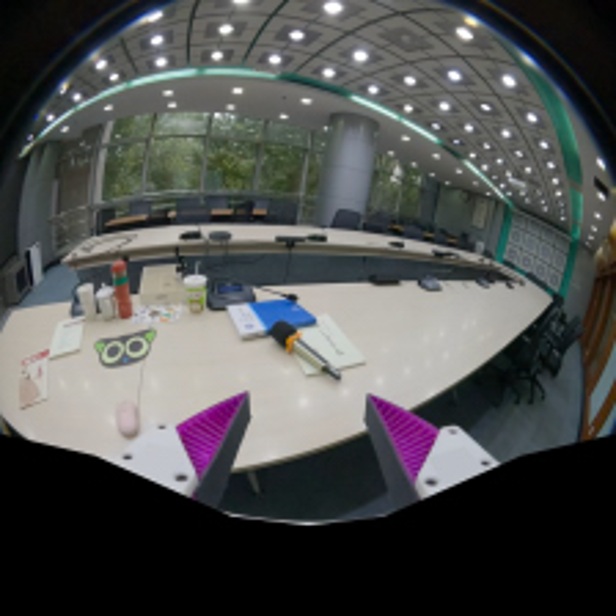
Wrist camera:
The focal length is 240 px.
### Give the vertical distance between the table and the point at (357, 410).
Its height is 0 mm.

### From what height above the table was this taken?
It's 478 mm up.

